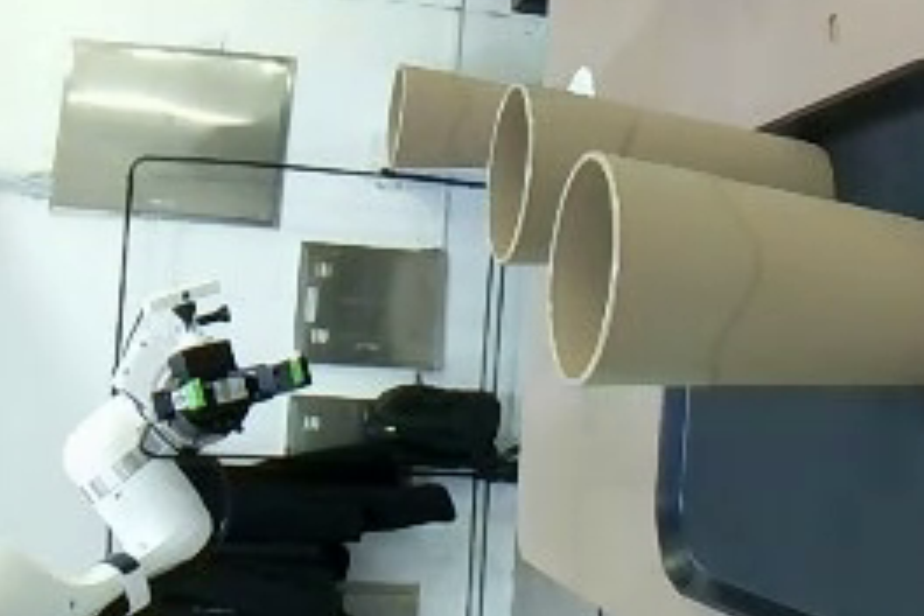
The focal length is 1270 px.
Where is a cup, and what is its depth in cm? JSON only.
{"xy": [694, 278], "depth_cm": 43.2}
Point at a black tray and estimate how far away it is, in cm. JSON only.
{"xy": [817, 505], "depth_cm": 61.5}
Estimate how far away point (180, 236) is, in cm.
405.8
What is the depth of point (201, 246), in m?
4.074
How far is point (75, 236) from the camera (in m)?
4.004
